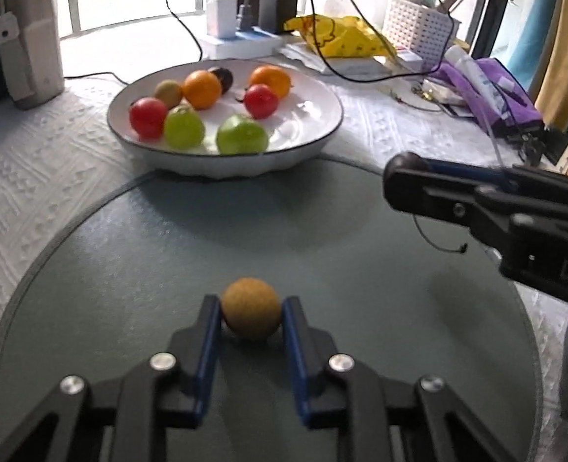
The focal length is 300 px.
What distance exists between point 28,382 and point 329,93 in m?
0.278

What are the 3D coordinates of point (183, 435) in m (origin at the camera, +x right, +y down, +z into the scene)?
(-0.037, 0.080, 0.094)

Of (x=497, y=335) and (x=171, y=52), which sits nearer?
(x=497, y=335)

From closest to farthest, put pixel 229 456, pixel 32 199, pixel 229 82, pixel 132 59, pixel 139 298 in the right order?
1. pixel 229 456
2. pixel 139 298
3. pixel 32 199
4. pixel 229 82
5. pixel 132 59

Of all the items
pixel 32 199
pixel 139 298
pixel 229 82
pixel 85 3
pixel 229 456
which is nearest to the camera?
pixel 229 456

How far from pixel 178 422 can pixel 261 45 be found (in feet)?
1.318

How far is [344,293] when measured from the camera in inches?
5.79

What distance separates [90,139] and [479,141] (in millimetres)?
403

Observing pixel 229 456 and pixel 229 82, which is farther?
pixel 229 82

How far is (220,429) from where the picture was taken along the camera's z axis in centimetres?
9.8

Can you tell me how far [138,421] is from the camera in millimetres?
52

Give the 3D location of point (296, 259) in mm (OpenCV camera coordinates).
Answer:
(7, 15, 156)

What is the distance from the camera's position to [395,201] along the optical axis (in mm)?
129

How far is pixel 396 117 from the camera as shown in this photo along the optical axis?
0.943 feet

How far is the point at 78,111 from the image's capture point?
22.9 cm

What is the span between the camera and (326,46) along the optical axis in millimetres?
307

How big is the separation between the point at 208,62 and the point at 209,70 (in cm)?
2.6

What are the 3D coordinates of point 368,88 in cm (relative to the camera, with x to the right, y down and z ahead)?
(10.5, -16.9, 32.5)

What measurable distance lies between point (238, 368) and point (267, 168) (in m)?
0.108

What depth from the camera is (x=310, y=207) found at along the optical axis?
0.182 meters

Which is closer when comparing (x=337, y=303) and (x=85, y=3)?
(x=337, y=303)

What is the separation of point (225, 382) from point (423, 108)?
351 millimetres

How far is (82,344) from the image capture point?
107 mm
